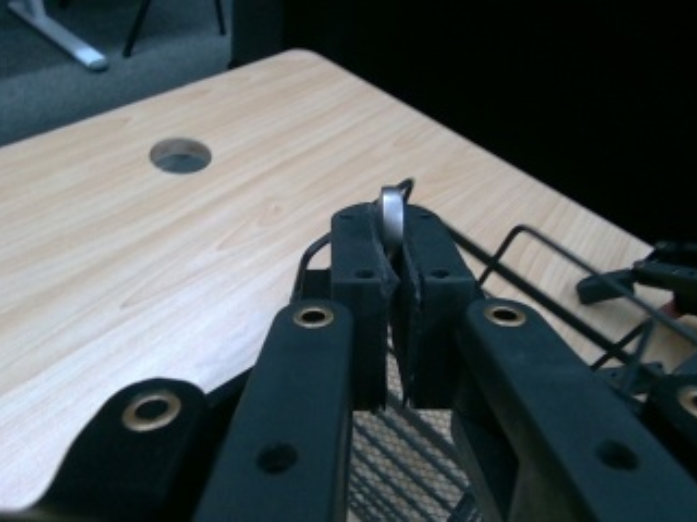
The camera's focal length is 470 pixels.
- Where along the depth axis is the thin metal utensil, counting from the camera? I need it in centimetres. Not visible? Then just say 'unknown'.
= 10.4
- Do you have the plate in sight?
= no
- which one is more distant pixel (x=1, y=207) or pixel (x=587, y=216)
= pixel (x=587, y=216)
